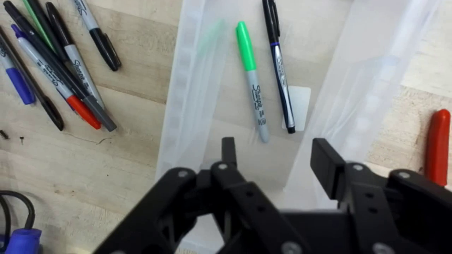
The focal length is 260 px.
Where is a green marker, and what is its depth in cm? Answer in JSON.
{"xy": [245, 47], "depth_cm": 27.1}
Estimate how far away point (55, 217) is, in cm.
41.0
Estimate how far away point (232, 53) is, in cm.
28.6
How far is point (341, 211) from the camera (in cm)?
9.8
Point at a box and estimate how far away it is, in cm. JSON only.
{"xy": [350, 39], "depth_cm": 26.3}
